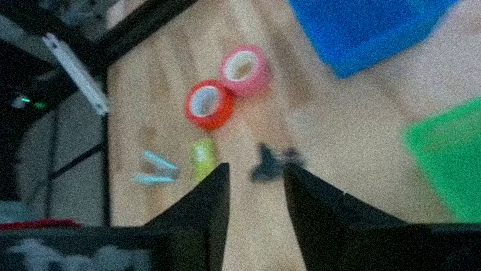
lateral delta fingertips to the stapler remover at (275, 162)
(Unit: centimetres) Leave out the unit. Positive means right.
3
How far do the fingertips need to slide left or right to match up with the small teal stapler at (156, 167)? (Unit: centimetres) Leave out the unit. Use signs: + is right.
-12
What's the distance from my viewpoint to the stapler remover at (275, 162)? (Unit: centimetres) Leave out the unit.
25
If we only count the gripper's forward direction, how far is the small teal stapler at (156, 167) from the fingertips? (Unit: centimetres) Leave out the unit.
19
